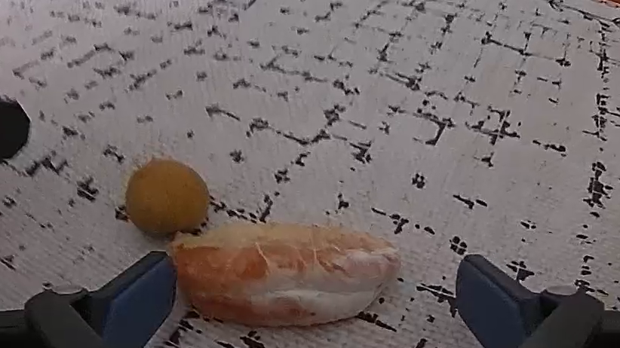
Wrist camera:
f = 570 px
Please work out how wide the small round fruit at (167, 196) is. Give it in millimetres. 28
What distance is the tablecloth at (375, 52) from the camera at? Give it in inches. 10.9
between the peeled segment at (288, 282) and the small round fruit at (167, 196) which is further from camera small round fruit
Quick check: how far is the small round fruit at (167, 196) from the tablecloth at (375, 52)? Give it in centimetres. 14.0
